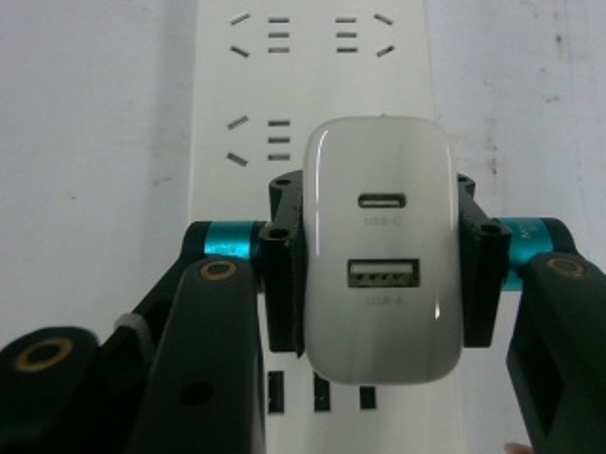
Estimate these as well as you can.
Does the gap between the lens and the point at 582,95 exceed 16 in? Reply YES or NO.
NO
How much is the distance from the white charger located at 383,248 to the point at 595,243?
roughly 127 mm
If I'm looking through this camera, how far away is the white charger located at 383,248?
Maybe 89 mm.
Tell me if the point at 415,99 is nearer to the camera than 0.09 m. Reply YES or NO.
NO
